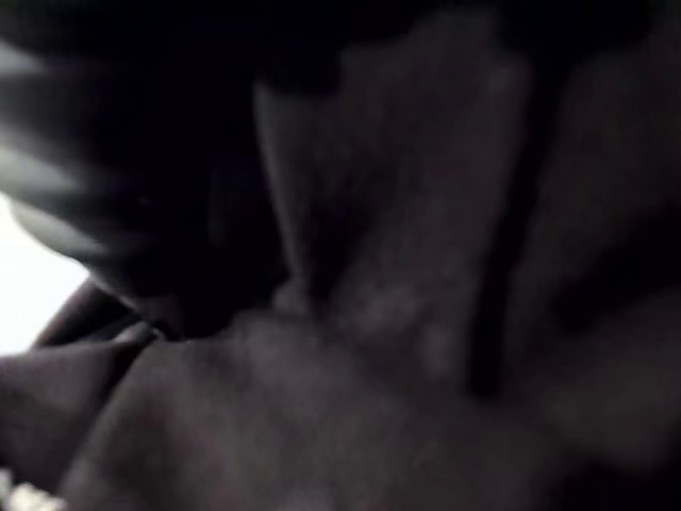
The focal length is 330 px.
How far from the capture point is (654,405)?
0.07m

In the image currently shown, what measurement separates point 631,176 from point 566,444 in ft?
0.21

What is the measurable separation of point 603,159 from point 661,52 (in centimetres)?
2.4

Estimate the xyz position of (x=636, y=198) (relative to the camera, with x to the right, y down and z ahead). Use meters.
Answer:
(0.069, -0.017, 0.076)

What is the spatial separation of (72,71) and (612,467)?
0.444ft

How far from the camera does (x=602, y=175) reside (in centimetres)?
8.0

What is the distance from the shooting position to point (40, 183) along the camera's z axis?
76 mm

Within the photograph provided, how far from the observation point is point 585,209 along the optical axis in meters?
0.08

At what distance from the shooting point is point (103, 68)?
0.201 feet

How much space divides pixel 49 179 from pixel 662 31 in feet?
0.46

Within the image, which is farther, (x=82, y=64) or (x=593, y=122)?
(x=593, y=122)

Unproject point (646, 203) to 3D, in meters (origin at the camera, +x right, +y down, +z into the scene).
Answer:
(0.070, -0.016, 0.075)

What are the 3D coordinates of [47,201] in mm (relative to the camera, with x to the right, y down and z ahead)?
(-67, -17, 78)

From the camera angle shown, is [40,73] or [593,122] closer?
[40,73]

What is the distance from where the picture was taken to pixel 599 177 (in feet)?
0.26

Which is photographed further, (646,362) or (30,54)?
(646,362)

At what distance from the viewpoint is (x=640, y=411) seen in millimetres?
74

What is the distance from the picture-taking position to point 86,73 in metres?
0.06

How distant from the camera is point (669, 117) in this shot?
72mm
